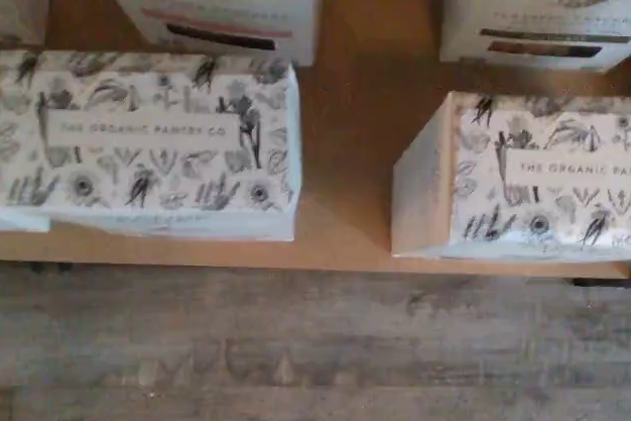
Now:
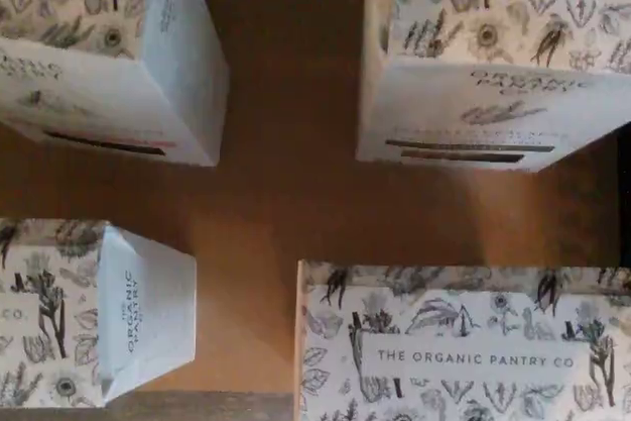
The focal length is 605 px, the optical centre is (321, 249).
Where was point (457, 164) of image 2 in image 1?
[534, 61]
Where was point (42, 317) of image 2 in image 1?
[242, 134]
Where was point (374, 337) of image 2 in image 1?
[517, 152]
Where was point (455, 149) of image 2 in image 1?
[542, 40]
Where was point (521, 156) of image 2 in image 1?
[599, 50]
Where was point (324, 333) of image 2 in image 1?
[474, 149]
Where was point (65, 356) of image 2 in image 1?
[259, 167]
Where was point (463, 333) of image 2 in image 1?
[591, 149]
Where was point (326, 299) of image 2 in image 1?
[476, 120]
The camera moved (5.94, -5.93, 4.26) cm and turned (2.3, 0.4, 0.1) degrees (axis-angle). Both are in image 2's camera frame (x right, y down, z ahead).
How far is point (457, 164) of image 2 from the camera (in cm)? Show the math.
In image 1: (534, 61)
Lens distortion: small
Corrected for the turn = (534, 61) rotated by (-2.3, -0.4, -0.1) degrees = (527, 87)
Disparity in y = 87 − 164 = -77 px
Pixels from centre = 87 − 249 = -162 px
Depth = (focal length × move down − pixels from centre × move ahead) / disparity = (605 × (-5.93) − (-162) × 4.26) / (-77) = (-3587.65 − (-690.12)) / (-77) = -2897.53 / (-77) = 37.6 cm
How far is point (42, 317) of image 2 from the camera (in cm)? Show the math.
In image 1: (242, 134)
Lens distortion: small
Corrected for the turn = (242, 134) rotated by (-2.3, -0.4, -0.1) degrees = (238, 159)
Disparity in x = 238 − 42 = 196 px
Pixels from centre = 238 − 321 = -83 px
Depth = (focal length × move right − pixels from centre × move ahead) / disparity = (605 × 5.94 − (-83) × 4.26) / 196 = (3593.7 − (-353.58)) / 196 = 3947.28 / 196 = 20.1 cm
